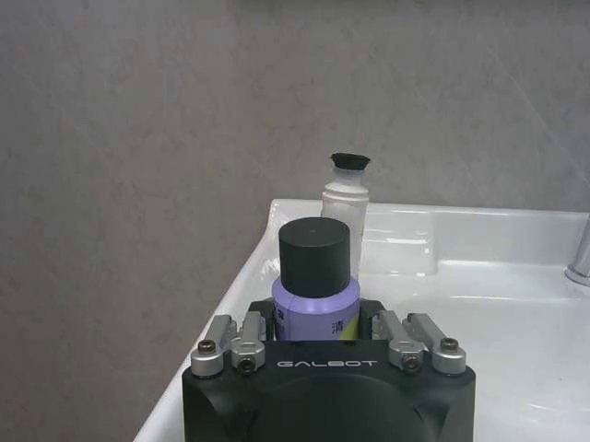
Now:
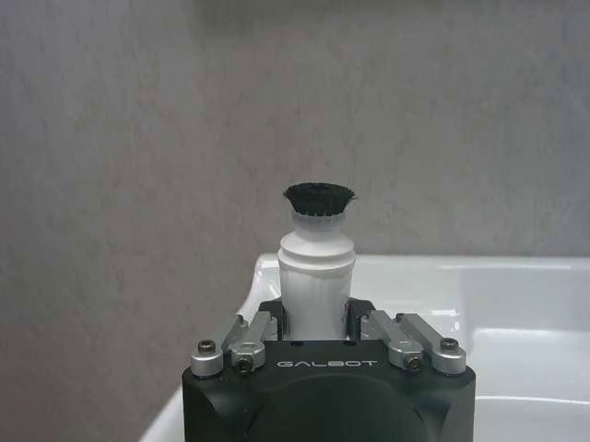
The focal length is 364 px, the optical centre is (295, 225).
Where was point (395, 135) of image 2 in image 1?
[388, 107]
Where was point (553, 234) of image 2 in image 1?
[499, 191]
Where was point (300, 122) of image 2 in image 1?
[314, 91]
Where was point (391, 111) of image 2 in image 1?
[387, 88]
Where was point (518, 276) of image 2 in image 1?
[473, 220]
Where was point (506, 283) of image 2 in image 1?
[464, 225]
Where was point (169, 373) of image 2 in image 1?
[179, 305]
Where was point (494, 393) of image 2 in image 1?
[455, 295]
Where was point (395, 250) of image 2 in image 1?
[382, 199]
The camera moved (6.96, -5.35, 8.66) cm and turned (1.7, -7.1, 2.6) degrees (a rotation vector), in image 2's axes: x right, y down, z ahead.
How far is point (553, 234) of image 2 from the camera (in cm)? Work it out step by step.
Match in image 1: (499, 191)
Lens distortion: small
Without the rotation = (499, 191) rotated by (-1.7, 7.1, -2.6) degrees = (561, 188)
Shift in y = 188 - 234 = -46 px
Pixels from centre = 188 - 225 = -37 px
Depth = (focal length * move down - pixels from centre * move ahead) / shift = (364 * (-5.35) - (-37) * 8.66) / (-46) = (-1947.4 - (-320.42)) / (-46) = -1626.98 / (-46) = 35.4 cm
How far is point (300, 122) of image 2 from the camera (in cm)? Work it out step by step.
Match in image 1: (314, 91)
Lens distortion: small
Without the rotation = (314, 91) rotated by (-1.7, 7.1, -2.6) degrees = (353, 100)
Shift in x = 353 - 300 = 53 px
Pixels from centre = 353 - 295 = 58 px
Depth = (focal length * move right - pixels from centre * move ahead) / shift = (364 * 6.96 - 58 * 8.66) / 53 = (2533.44 - 502.28) / 53 = 2031.16 / 53 = 38.3 cm
